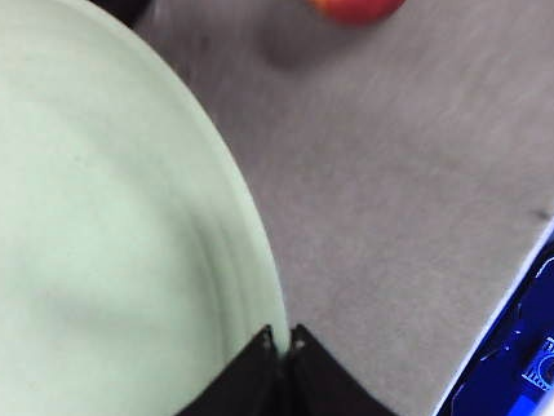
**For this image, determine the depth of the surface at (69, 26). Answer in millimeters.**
148

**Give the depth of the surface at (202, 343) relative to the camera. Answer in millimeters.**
162

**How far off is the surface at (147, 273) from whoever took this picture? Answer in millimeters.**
165

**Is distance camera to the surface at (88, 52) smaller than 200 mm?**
yes

